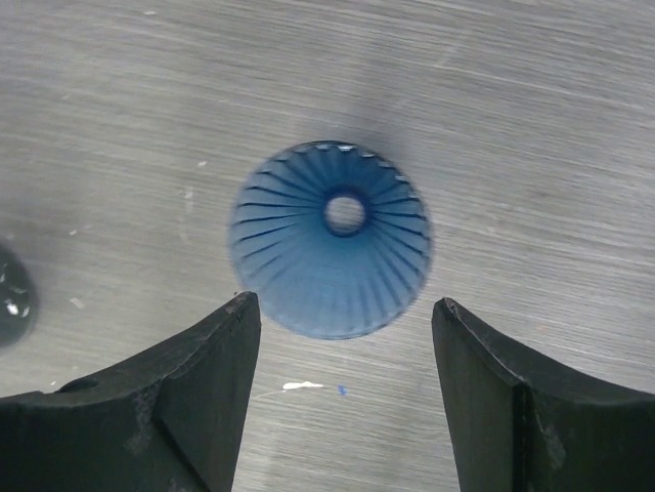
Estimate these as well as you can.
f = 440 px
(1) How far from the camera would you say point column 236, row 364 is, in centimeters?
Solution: 12.2 centimeters.
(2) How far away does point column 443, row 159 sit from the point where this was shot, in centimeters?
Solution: 26.7 centimeters.
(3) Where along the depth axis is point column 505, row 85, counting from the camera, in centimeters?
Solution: 25.3 centimeters.
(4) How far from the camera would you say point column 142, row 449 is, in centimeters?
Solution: 6.8 centimeters.
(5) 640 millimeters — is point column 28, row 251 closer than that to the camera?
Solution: Yes.
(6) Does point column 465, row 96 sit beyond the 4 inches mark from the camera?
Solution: Yes.
